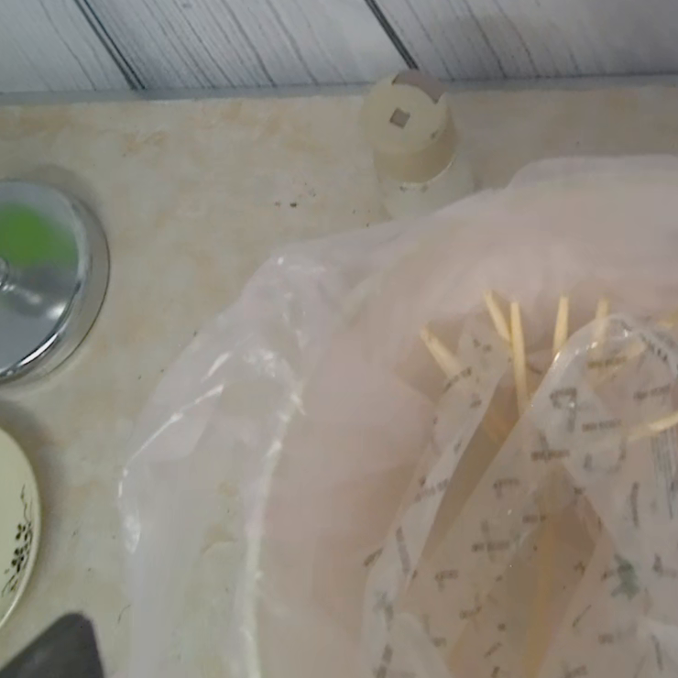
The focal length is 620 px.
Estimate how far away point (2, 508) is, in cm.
42.0
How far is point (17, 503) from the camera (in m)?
0.419
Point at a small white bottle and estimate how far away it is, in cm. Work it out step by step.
Pixel: (407, 138)
Opposite edges: (371, 155), (456, 129)
Size in the image = sqrt((456 - 371)**2 + (155 - 129)**2) = 89 px
Actual size ~ 4.9 cm
Depth = focal length * actual size / size in the image = 620 * 4.9 / 89 = 34.1 cm
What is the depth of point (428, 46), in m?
0.422
